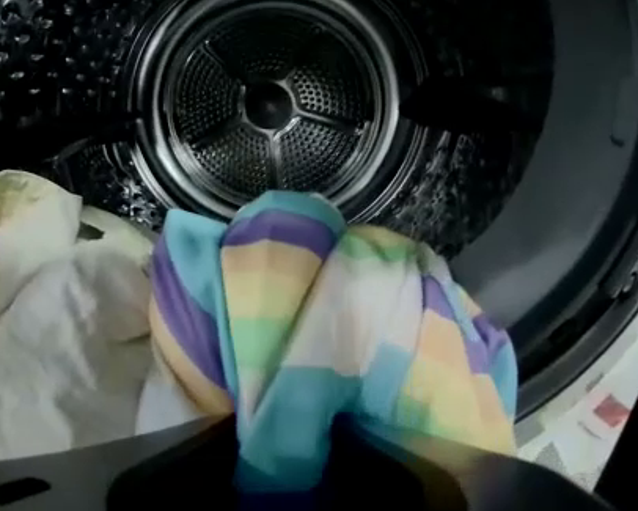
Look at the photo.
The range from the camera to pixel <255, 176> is 19 in.
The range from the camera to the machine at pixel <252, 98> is 17 in.
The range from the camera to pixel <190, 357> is 3 in.
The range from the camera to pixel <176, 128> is 16 in.
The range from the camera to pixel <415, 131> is 16 in.
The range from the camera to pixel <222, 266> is 4 in.
